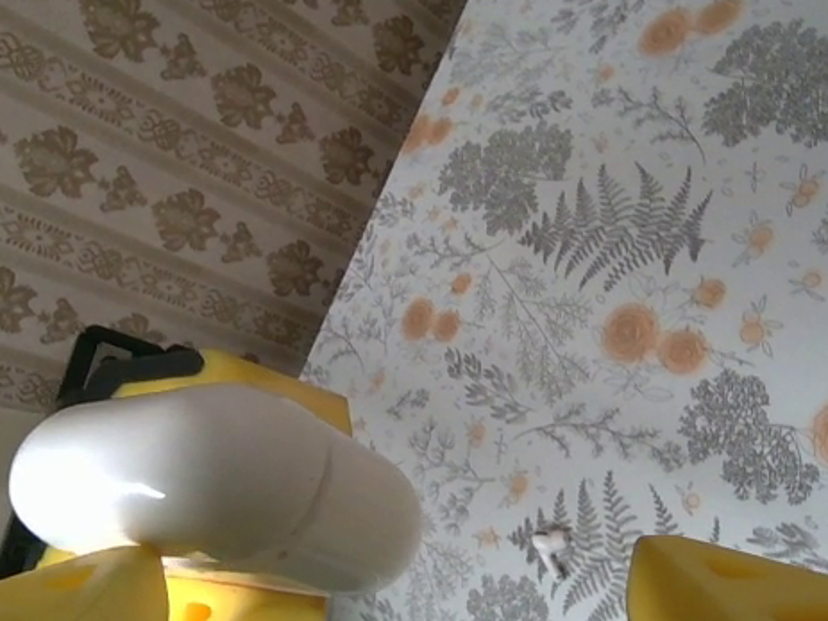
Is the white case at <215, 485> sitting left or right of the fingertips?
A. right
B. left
B. left
